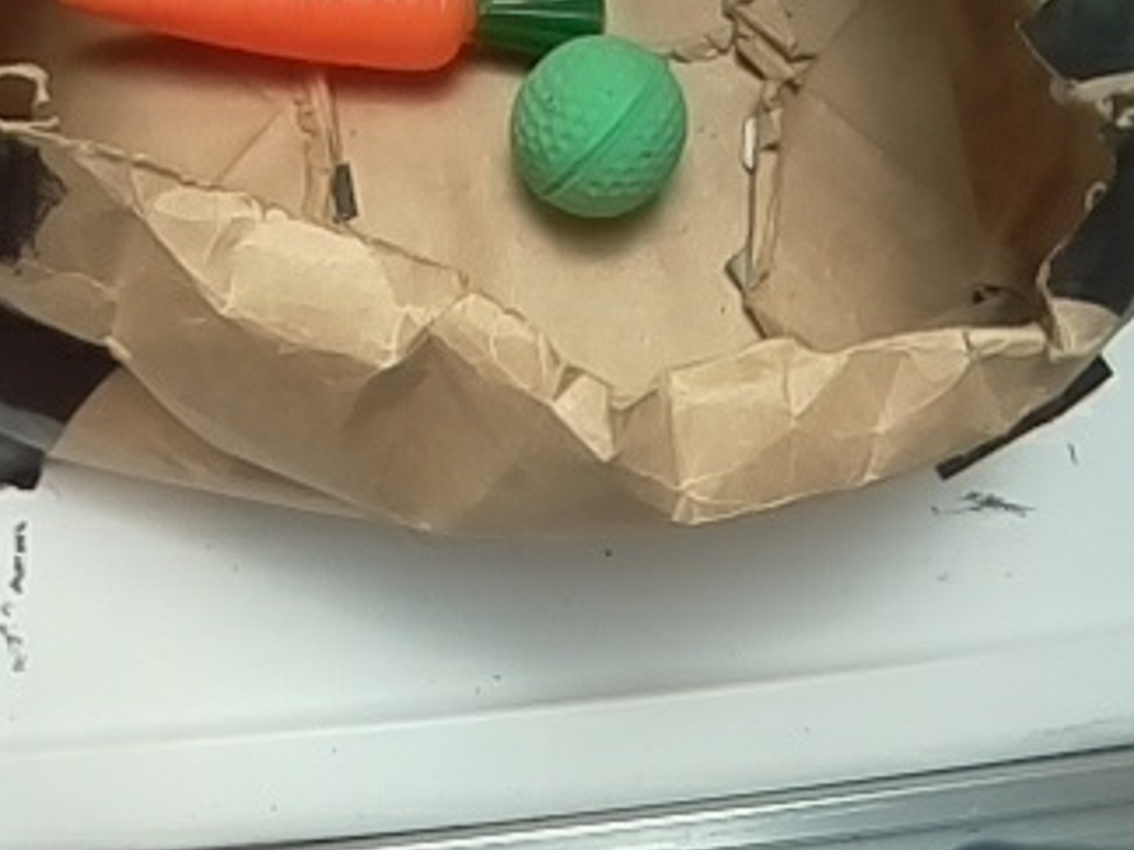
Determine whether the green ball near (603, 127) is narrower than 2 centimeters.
No.
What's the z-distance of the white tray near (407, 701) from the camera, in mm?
The depth is 277 millimeters.
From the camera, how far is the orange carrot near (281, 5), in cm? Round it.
Its depth is about 26 centimeters.
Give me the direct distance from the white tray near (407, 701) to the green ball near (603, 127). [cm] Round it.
Best guess: 14 centimeters.
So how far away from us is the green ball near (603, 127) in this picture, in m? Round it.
Close to 0.26 meters.
